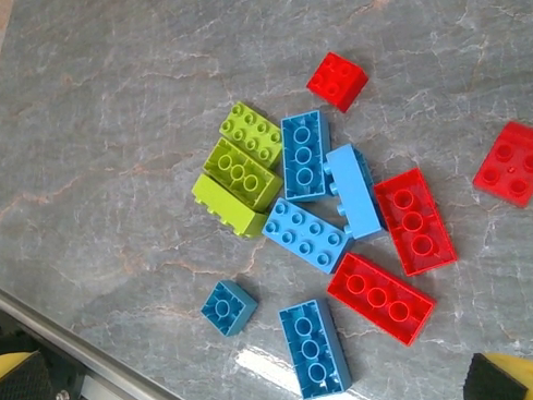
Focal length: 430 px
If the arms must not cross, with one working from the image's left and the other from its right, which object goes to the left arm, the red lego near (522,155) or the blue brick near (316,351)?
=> the blue brick
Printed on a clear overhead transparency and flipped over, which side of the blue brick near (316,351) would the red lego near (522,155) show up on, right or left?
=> left
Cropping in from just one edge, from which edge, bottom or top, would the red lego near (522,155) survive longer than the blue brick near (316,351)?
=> bottom
